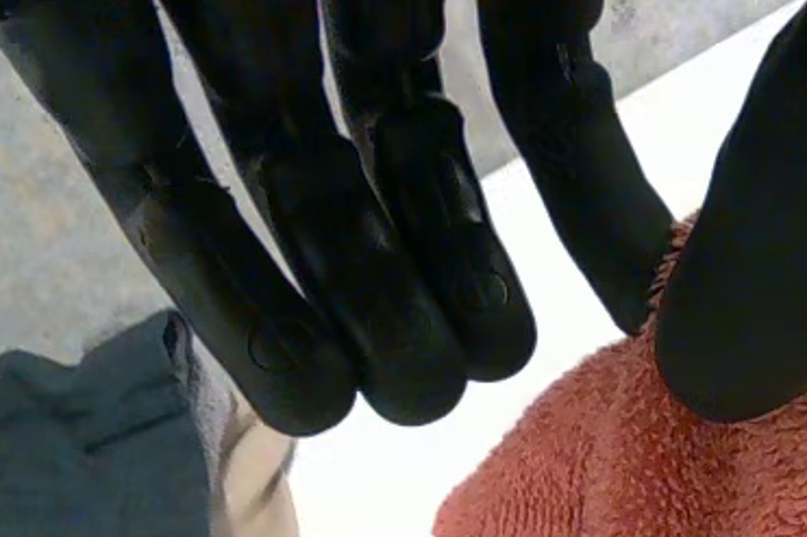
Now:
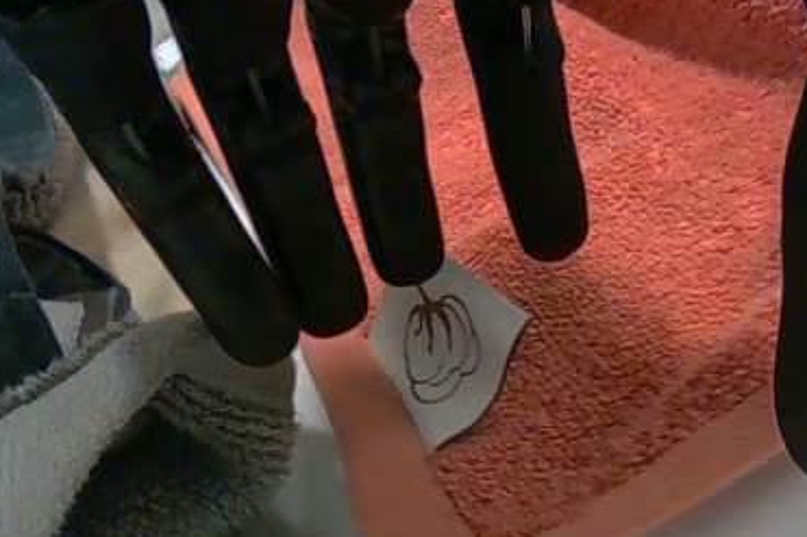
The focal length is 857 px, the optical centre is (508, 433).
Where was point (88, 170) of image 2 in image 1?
[226, 481]
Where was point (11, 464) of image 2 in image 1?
out of view
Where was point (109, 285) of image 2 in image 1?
out of view
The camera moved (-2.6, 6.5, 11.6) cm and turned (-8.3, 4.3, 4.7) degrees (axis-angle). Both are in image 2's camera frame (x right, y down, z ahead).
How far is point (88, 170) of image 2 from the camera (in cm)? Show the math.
Match in image 1: (226, 481)
Lens distortion: small
Without the rotation = (226, 481) rotated by (8.3, -4.3, -4.7) degrees = (153, 383)
Parallax in y = 383 - 170 = 213 px
Pixels from centre = 383 - 433 = -50 px
Depth = (focal length × move down - pixels from centre × move ahead) / parallax = (857 × 6.5 - (-50) × 11.6) / 213 = (5570.5 - (-580)) / 213 = 6150.5 / 213 = 28.9 cm
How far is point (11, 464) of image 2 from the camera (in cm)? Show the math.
Match in image 1: out of view, so can't triangulate
Depth ≈ 11.6 cm
